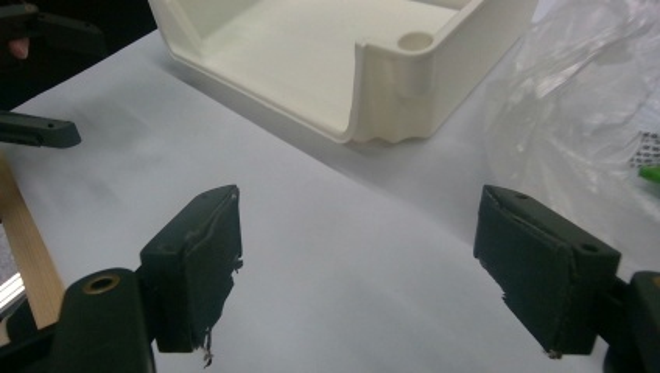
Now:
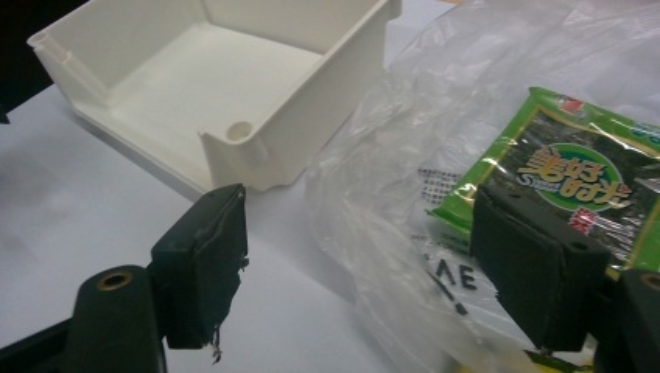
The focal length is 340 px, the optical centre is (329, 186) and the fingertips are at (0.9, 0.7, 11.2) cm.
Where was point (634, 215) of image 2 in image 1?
out of view
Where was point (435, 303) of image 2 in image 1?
out of view
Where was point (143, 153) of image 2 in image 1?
[251, 94]
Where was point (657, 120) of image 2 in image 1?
out of view
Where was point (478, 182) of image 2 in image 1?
out of view
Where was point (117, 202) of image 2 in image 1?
[214, 150]
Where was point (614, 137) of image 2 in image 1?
out of view
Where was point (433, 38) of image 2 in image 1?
out of view
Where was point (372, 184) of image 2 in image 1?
[583, 123]
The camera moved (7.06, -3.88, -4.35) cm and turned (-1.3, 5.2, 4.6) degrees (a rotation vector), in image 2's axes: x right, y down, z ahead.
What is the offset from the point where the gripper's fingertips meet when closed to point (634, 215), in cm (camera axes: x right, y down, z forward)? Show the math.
Match in image 1: out of view, so can't triangulate
Depth ≈ 18.7 cm
Right of the camera ≈ 17.0 cm
Down from the camera ≈ 1.6 cm
Offset = (right, down, depth) − fingertips = (17.0, 1.6, 18.7) − (0.9, 0.7, 11.2) = (16.1, 0.9, 7.5) cm
Is that point where the fingertips would close? no
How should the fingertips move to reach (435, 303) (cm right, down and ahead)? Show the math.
Match in image 1: out of view, so can't triangulate
Depth ≈ 15.8 cm
Right of the camera = (x − centre x) × depth ÷ focal length = (435 − 329) × 15.8 ÷ 340 = 4.9 cm
Down from the camera = (y − centre y) × depth ÷ focal length = (303 − 186) × 15.8 ÷ 340 = 5.4 cm
Offset = (right, down, depth) − fingertips = (4.9, 5.4, 15.8) − (0.9, 0.7, 11.2) = (4.0, 4.7, 4.6) cm
Is that point where the fingertips would close? no
